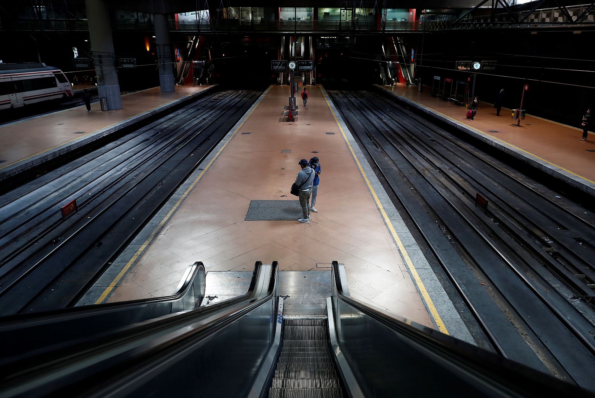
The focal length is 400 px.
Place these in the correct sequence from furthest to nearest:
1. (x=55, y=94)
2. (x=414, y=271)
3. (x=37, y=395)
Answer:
(x=55, y=94) > (x=414, y=271) > (x=37, y=395)

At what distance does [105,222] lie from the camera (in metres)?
9.91

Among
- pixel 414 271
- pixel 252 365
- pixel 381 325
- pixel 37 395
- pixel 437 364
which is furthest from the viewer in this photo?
pixel 414 271

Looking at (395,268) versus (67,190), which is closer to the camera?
(395,268)

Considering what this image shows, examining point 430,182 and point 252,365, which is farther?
point 430,182

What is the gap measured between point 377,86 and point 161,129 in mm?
23768

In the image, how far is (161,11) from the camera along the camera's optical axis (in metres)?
31.5

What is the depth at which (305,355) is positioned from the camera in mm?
5508

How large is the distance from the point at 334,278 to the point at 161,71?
31189 millimetres

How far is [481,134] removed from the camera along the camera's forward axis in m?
17.2

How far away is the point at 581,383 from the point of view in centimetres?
507

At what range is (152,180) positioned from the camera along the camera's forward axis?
519 inches

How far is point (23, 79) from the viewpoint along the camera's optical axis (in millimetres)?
21875

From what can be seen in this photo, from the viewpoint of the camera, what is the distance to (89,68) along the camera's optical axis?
2955 centimetres

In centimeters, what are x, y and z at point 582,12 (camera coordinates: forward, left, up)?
(1551, -1114, 729)

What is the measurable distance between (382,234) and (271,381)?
5060mm

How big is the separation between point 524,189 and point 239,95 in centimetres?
2755

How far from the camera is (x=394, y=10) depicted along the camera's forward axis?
45.4 m

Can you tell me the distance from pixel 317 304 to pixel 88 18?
938 inches

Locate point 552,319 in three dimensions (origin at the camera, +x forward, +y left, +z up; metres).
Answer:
(6.33, -4.07, -1.91)

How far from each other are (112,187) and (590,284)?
12422 mm

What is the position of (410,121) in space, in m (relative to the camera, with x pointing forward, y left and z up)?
(23.14, -6.57, 4.48)

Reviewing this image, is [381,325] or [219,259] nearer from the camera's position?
[381,325]
